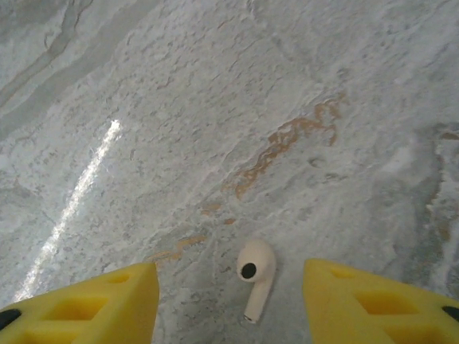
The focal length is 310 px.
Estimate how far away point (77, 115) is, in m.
0.143
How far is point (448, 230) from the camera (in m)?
0.134
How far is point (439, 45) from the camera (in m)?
0.157
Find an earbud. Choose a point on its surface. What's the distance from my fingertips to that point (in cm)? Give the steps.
Where the fingertips would meet: at (231, 275), depth: about 9.4 cm
Earbud: at (256, 259), depth: about 11.5 cm
Ahead = object depth - fingertip depth = 11.5 - 9.4 = 2.1 cm
Right of the fingertips: about 1.0 cm
Down from the fingertips: about 0.2 cm
Distance = sqrt(ahead^2 + right^2 + down^2) = sqrt(2.1^2 + 1.0^2 + 0.2^2) = 2.3 cm
